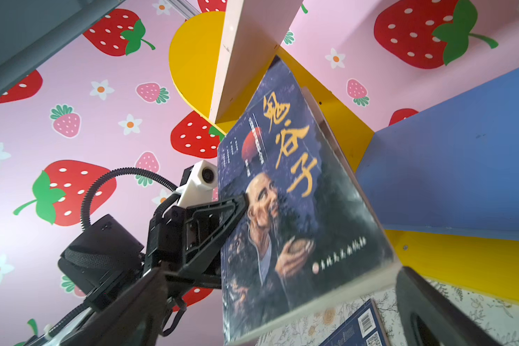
Prompt: How far to go forward till I'm level with the dark book at pixel <309, 254>?
(1) 2.2 inches
(2) 1.3 inches
Response: 1

Prompt: Camera view: the dark book at pixel <309, 254> left or right of the gripper?
(1) left
(2) right
Response: 2

